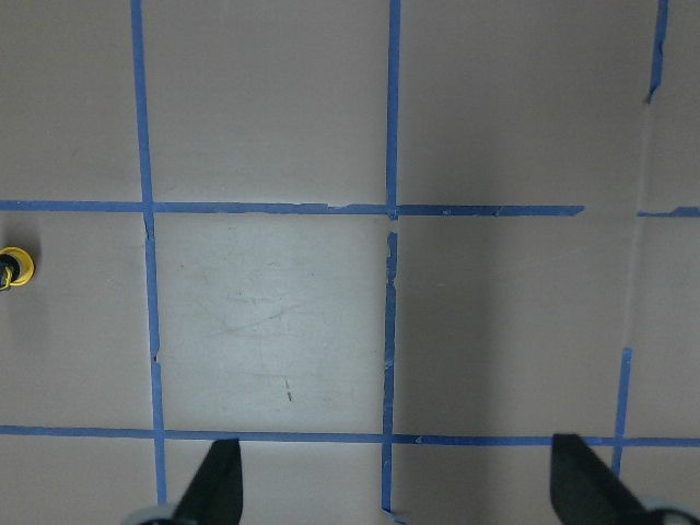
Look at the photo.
Depth to the spot at pixel x=677, y=140, please. Use a full sentence.
The scene depth at the spot at pixel x=677, y=140 is 48 cm.
Estimate depth: the spot at pixel x=585, y=313. Use a full sentence.
From where the picture was taken, the spot at pixel x=585, y=313 is about 51 cm away.
Estimate how far from the lens the yellow button is. Use a full sentence.
The yellow button sits 49 cm from the camera.
